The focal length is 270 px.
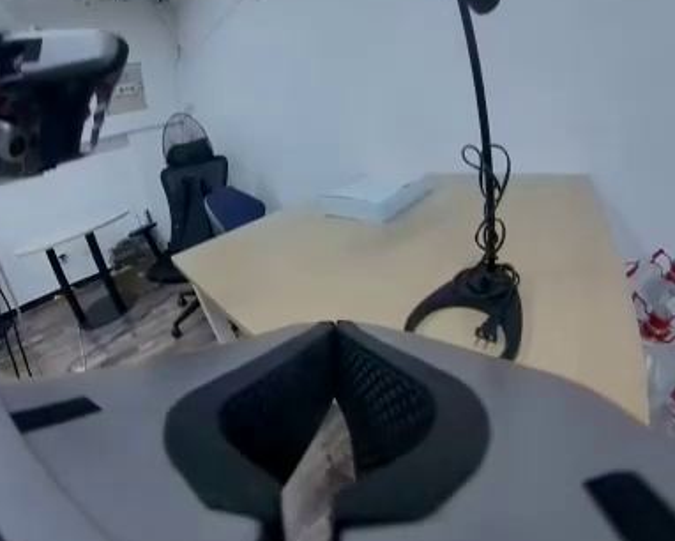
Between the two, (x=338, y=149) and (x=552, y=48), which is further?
(x=338, y=149)

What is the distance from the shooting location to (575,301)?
311 mm

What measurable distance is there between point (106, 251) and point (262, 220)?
2.65m

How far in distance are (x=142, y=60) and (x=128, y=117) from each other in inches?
27.07

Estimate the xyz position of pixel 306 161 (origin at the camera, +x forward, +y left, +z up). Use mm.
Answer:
(1593, 203, 685)

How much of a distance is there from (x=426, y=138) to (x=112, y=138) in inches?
121.31

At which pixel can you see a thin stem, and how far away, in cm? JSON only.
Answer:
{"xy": [481, 99], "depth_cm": 24.7}

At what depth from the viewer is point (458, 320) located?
1.158 ft

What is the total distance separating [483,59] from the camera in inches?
27.20

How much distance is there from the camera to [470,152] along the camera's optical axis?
927 millimetres

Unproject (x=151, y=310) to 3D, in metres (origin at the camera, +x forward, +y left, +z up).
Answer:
(1.852, 1.394, -0.370)

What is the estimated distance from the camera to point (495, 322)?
1.019ft

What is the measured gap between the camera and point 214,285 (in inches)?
22.15

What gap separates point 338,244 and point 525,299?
0.41m

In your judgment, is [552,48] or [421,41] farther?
[421,41]

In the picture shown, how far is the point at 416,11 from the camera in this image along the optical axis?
0.71 metres

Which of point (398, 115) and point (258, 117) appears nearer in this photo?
point (398, 115)

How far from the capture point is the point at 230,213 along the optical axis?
128.4 centimetres
